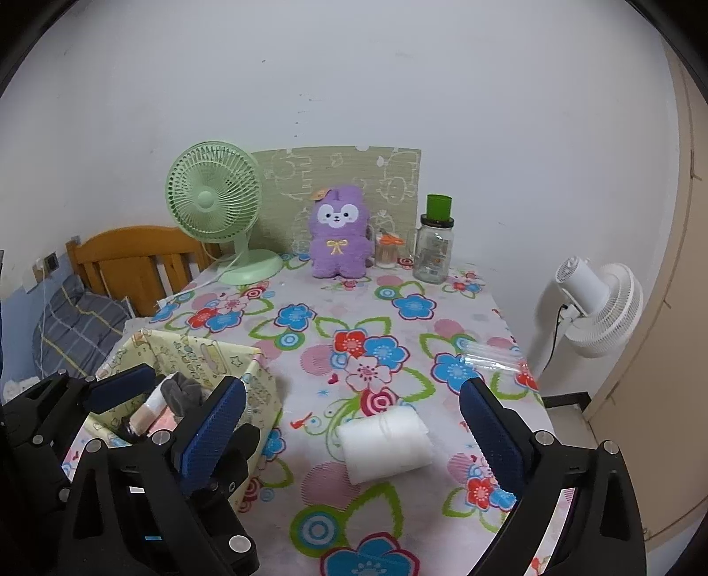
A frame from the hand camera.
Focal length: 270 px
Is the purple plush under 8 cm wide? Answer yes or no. No
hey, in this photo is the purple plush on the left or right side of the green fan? Right
